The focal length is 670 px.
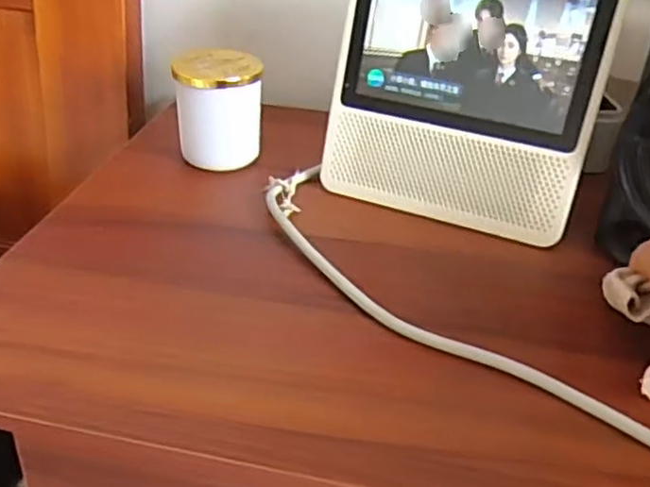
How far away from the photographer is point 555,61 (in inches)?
18.08

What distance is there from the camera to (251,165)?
0.572m

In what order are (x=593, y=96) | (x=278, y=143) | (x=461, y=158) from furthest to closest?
(x=278, y=143)
(x=461, y=158)
(x=593, y=96)

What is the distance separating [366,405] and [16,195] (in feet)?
1.900

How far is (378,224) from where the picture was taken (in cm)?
51.8

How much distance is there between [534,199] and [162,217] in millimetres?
276

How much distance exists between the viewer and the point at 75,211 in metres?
0.504

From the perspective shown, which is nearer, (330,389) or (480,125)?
(330,389)

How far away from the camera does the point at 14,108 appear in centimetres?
69.9

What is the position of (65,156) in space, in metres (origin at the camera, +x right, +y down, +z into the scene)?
(-0.274, -0.092, 0.703)

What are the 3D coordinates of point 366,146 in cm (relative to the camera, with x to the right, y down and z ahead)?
(3.2, -7.5, 52.4)

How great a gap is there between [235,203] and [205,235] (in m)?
0.045

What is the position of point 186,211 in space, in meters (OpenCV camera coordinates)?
(-0.108, -0.025, 0.522)

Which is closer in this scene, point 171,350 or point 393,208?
point 171,350

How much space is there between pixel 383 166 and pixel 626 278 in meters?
0.196

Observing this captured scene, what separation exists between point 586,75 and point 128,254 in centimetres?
33.5

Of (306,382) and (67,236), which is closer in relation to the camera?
(306,382)

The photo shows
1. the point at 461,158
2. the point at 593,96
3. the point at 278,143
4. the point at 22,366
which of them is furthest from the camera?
the point at 278,143

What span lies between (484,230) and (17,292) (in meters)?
0.325

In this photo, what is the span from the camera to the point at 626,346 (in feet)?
1.320

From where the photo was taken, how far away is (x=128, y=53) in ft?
2.155

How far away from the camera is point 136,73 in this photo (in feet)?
2.260

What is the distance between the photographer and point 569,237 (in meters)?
0.493
